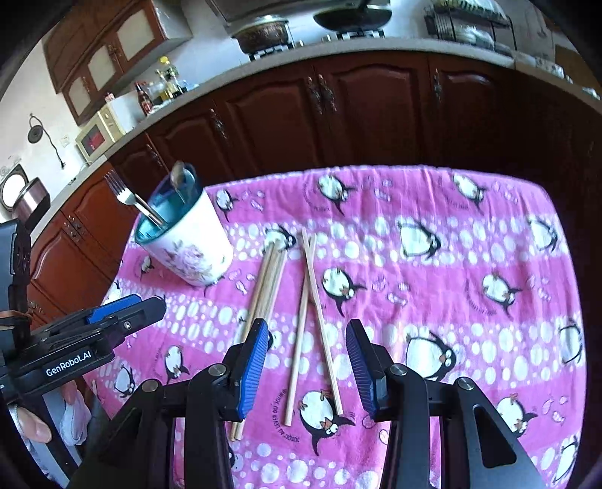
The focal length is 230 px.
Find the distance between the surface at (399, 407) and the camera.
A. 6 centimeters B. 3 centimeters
A.
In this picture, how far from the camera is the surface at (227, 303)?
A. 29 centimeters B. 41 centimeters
A.
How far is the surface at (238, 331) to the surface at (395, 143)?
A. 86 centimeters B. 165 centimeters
A.
